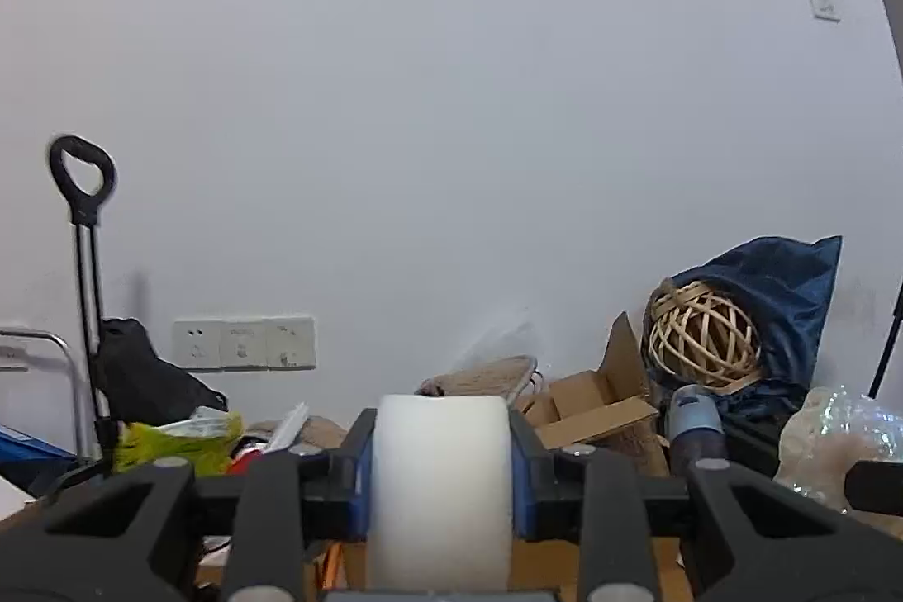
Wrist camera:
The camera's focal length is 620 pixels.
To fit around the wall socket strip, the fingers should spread 9.0 centimeters.
